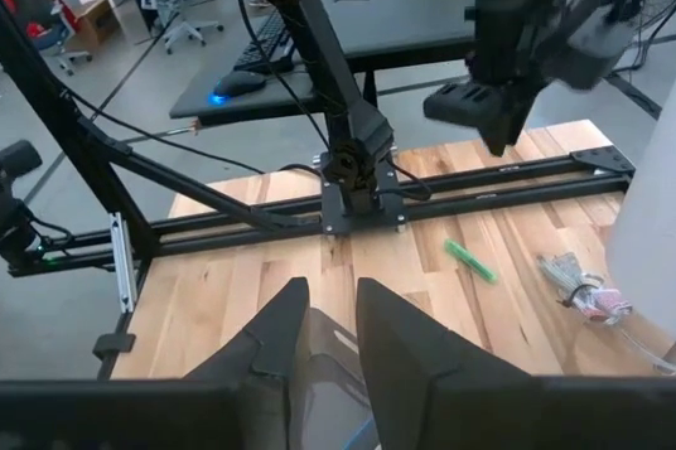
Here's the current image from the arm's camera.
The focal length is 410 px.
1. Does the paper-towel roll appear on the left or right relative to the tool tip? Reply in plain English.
The side of the gripper that the paper-towel roll is on is the right.
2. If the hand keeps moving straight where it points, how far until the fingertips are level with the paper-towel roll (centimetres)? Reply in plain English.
Along the tool axis, the paper-towel roll sits beyond the tool tip by 13.8 cm.
